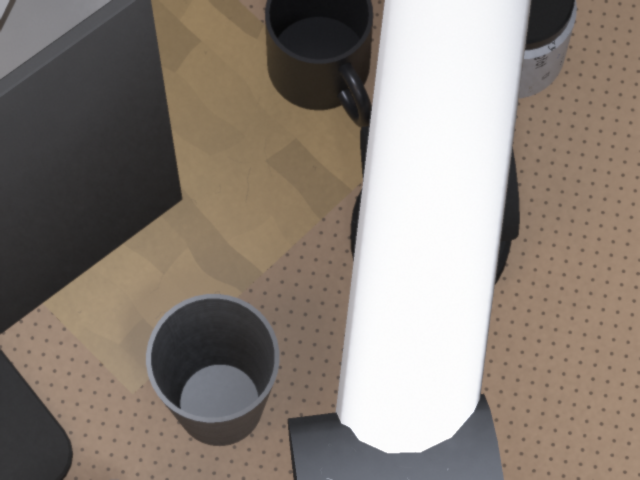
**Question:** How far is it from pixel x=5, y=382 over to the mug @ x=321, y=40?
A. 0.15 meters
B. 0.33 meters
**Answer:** B. 0.33 meters

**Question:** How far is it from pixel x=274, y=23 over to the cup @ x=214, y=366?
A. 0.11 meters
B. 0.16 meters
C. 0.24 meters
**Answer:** C. 0.24 meters

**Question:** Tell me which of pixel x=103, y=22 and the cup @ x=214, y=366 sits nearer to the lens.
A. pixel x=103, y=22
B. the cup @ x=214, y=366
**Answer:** A. pixel x=103, y=22

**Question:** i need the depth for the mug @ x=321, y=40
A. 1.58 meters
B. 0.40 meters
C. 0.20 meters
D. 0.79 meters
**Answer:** A. 1.58 meters

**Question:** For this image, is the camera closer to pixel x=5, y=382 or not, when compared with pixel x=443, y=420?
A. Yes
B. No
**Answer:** B. No

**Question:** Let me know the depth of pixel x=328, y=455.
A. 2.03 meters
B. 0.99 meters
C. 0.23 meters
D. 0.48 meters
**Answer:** B. 0.99 meters

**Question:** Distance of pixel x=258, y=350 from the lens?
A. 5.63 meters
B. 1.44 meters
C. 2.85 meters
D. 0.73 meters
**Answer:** B. 1.44 meters

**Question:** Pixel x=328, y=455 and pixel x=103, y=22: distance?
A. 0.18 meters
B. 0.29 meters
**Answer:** B. 0.29 meters

